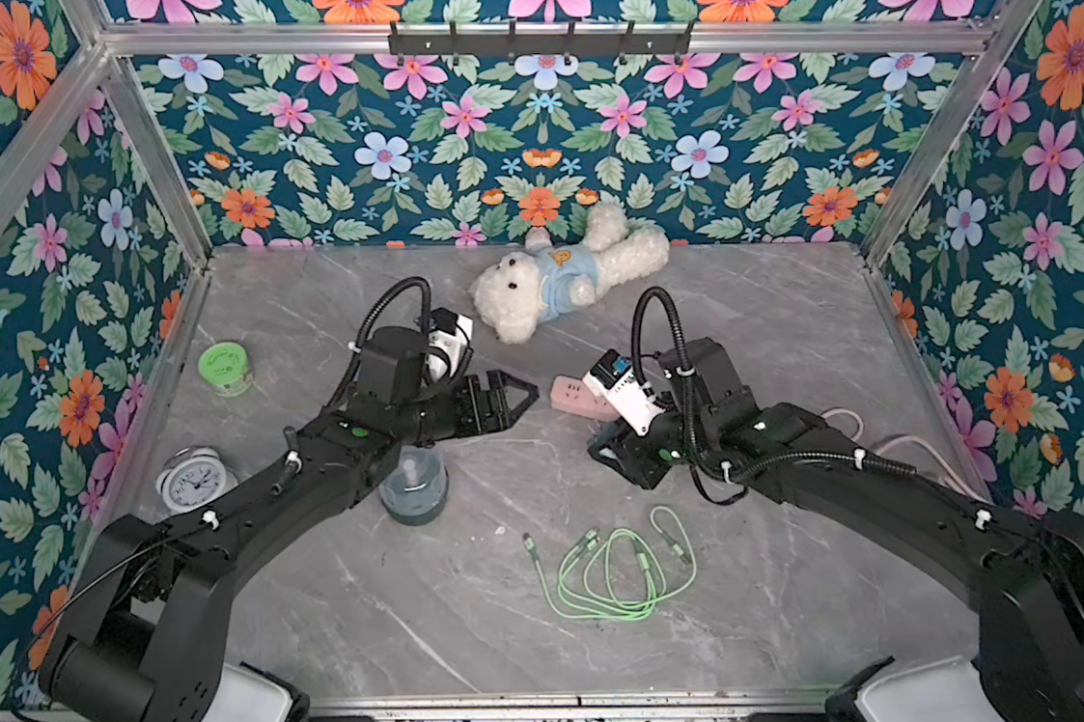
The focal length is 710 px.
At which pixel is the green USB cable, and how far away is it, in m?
(616, 575), 0.877 m
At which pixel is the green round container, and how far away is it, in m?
(224, 365), 1.020 m
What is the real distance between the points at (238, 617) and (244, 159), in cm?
67.3
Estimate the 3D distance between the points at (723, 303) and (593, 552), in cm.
48.2
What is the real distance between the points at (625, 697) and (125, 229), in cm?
94.0
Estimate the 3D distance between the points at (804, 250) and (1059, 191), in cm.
40.3
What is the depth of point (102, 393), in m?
1.000
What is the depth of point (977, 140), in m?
1.015
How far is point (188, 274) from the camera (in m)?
1.249
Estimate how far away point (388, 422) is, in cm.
68.1
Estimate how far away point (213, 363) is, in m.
1.022
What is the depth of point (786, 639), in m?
0.833
